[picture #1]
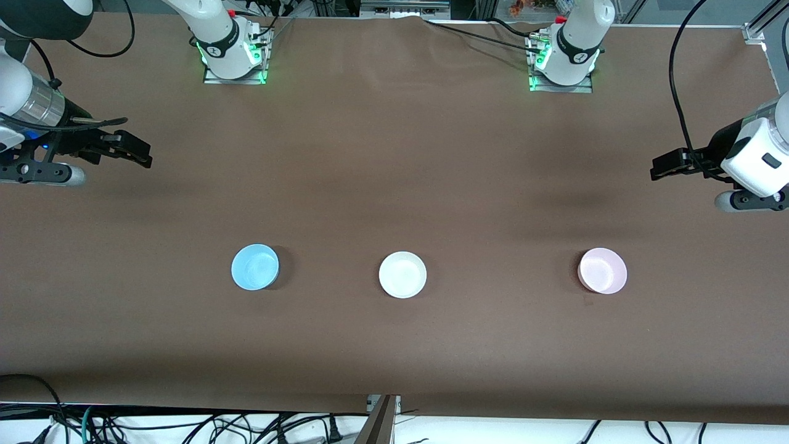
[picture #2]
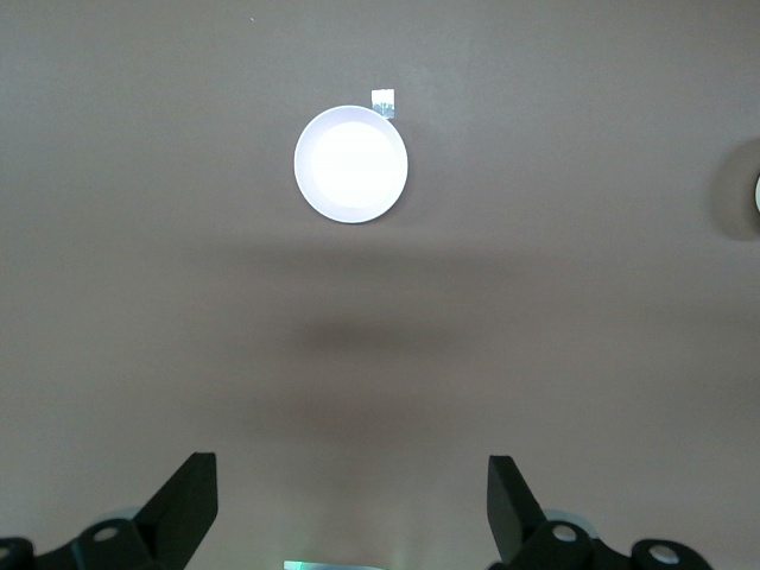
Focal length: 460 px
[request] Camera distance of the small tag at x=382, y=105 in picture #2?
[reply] About 504 mm
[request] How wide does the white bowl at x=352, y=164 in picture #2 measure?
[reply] About 127 mm
